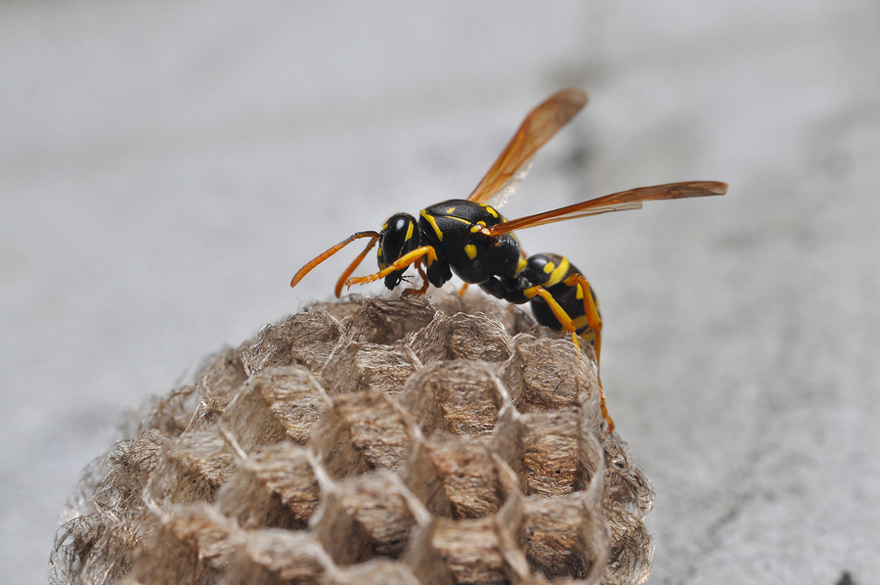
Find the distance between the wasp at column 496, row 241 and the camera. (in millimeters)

53

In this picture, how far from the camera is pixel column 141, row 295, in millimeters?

66

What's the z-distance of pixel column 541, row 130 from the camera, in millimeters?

59

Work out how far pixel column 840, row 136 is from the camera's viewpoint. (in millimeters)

71

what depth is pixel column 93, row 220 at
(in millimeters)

72

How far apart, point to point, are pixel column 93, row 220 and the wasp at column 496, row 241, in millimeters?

35

